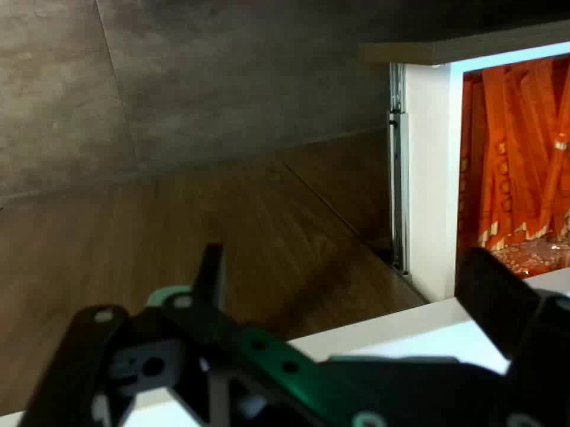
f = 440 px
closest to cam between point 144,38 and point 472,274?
Point 472,274.
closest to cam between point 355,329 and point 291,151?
Point 355,329.
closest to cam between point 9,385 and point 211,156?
Point 9,385.
